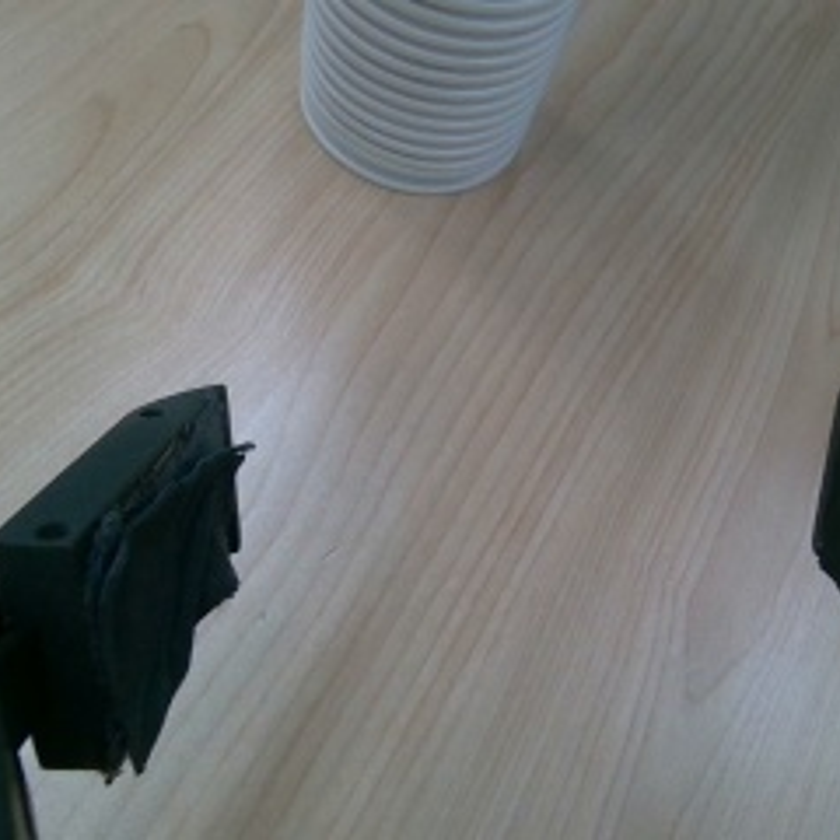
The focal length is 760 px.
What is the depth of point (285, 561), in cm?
17.9
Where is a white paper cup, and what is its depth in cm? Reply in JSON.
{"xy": [428, 71], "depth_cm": 18.9}
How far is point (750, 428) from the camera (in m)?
0.221
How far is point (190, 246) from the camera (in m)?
0.207
